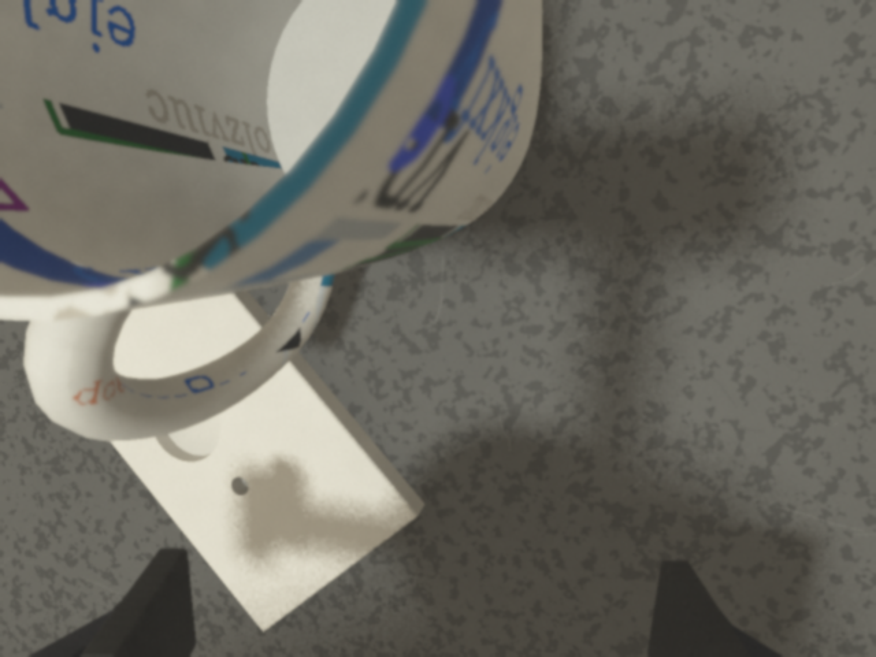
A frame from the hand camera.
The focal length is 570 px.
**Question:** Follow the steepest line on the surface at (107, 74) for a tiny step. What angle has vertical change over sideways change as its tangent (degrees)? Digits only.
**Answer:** 87

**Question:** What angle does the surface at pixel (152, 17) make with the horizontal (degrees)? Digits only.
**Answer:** 86

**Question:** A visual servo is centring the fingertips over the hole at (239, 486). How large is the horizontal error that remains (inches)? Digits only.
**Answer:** 2.7

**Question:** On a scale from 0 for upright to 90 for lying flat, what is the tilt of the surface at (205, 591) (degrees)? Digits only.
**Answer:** 90

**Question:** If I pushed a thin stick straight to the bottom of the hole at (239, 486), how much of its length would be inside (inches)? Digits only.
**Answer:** 0.2

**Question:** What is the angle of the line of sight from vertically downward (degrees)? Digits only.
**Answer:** 16

